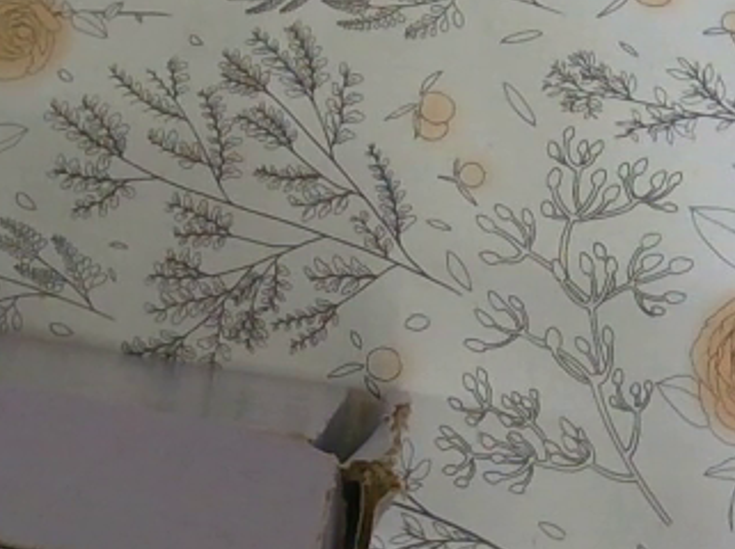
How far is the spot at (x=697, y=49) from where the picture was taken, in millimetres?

243 mm, roughly.

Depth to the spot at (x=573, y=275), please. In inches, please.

Roughly 9.3 in.

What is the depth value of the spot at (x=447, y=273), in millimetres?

Depth: 236 mm.

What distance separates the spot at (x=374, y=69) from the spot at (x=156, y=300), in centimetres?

That's roughly 8.5 cm.

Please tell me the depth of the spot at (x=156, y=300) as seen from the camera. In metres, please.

0.236 m or so.

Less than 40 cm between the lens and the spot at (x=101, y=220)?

yes

